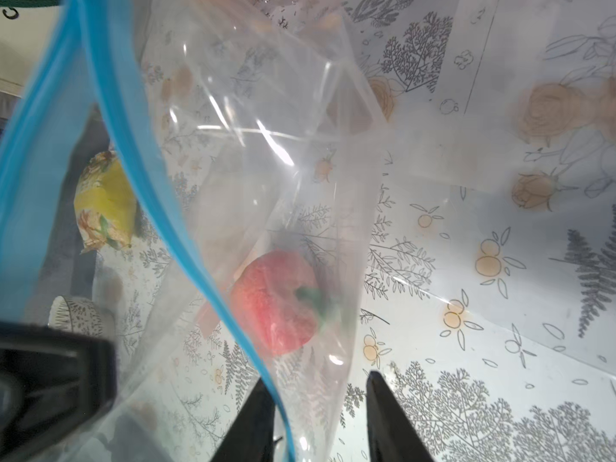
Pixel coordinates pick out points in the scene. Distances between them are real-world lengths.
Point 536,109 to point 563,391, how far? It comes to 13.8 cm.
Can you tell how far point 563,391 is from the camera? It's 14.3 cm away.
Please tell me the depth of point 554,446 as seen from the camera. Estimated at 14.5 cm.
How far away does point 587,112 sit from the point where this was shot? Roughly 14.0 cm from the viewpoint.
Depth estimate for point 461,239, please. The camera is 17.2 cm from point 461,239.
Which is the far one, point 421,157 or point 536,109? Looks like point 421,157.
Checking: how far is point 437,265 from my camera right now? 18.0 cm.
